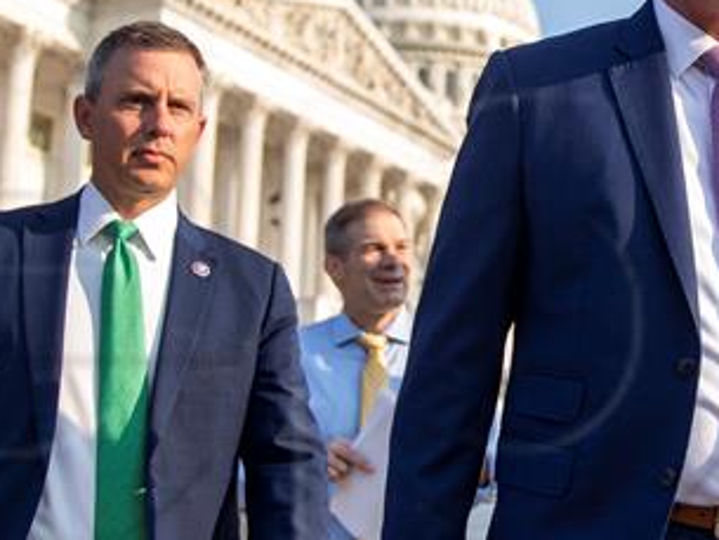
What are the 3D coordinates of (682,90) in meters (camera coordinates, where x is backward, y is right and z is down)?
(-2.88, 0.55, -0.30)

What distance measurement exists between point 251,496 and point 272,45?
5472cm

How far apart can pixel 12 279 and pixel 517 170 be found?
1285 millimetres

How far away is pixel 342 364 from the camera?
590cm

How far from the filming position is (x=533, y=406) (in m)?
2.69

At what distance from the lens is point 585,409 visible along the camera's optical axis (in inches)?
104

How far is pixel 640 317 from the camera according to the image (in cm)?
265

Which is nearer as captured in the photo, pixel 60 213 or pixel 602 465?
pixel 602 465

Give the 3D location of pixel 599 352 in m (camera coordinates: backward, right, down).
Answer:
(-2.66, 0.37, 0.13)

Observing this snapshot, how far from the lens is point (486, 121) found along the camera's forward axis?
9.26ft

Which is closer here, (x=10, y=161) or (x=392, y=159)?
(x=10, y=161)

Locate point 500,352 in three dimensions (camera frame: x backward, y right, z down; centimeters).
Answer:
(-268, 22, 13)

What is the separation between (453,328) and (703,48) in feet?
2.14

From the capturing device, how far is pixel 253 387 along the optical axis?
381 centimetres

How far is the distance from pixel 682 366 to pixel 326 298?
196ft

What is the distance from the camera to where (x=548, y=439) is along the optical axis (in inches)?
105

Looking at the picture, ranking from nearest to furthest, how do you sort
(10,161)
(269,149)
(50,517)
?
(50,517)
(10,161)
(269,149)

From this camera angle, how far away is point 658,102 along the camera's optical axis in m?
2.81

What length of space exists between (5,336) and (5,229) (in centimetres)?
28

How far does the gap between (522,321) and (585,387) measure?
0.64ft

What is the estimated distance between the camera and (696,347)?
2.60m

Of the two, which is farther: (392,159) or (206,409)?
(392,159)

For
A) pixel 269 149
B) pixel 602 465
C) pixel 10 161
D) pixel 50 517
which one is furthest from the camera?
pixel 269 149
